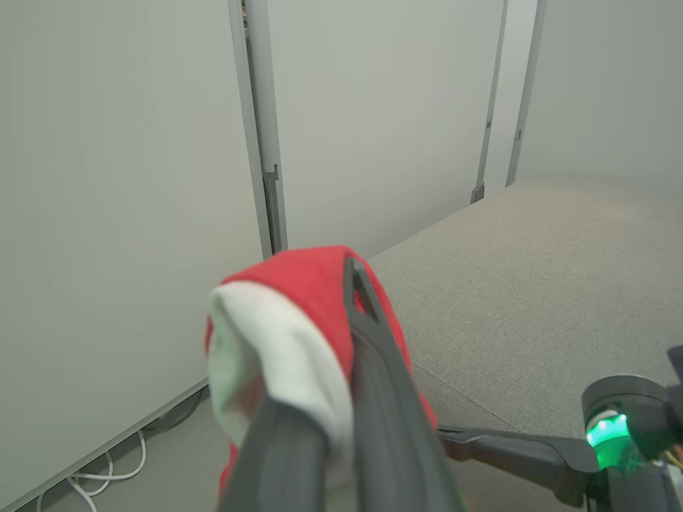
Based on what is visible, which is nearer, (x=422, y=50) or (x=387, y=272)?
(x=387, y=272)

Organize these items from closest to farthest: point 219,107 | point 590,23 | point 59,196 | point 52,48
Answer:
point 52,48
point 59,196
point 219,107
point 590,23

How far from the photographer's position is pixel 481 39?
1.087 m

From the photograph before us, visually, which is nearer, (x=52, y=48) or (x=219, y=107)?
(x=52, y=48)

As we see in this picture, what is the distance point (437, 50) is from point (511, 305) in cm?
79.7

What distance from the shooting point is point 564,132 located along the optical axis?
1135mm

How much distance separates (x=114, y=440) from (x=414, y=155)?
1.017 m

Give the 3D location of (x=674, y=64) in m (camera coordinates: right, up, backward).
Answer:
(0.889, 0.512, -0.856)

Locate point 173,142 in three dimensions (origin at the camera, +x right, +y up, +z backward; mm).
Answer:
(-278, 188, -568)

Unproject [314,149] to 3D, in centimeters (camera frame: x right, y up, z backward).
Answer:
(-6.2, 24.1, -77.7)

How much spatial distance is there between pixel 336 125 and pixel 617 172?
0.920 meters

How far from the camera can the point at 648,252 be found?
0.640 m

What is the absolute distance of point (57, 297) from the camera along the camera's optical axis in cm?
52.1

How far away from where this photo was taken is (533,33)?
43.07 inches

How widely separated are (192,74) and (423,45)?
64.0 centimetres

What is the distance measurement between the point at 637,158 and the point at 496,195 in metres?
0.458

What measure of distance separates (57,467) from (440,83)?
126.3cm

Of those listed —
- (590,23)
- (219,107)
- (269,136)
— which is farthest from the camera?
(590,23)

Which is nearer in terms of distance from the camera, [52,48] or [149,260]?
[52,48]

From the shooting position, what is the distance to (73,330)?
553mm

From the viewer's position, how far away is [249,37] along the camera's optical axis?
58.6cm

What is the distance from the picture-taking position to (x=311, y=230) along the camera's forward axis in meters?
0.867

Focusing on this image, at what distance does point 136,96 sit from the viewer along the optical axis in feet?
1.660
